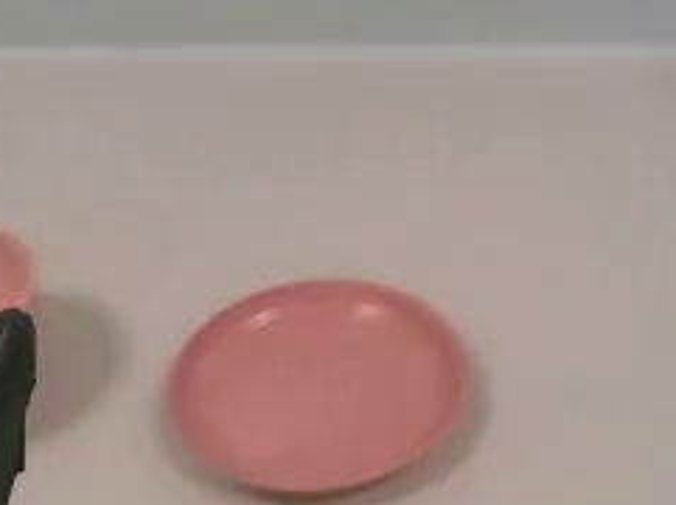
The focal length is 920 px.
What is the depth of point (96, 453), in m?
0.538
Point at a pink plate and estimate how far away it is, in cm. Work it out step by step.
Pixel: (321, 377)
Edges: (169, 387), (467, 387)
Apparent size = 467 − 169 = 298 px
Real size ≈ 17.5 cm
Distance from the camera = focal length × real size / apparent size = 920 × 17.5 / 298 = 54.0 cm
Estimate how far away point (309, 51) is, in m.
0.884
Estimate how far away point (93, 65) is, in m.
0.913
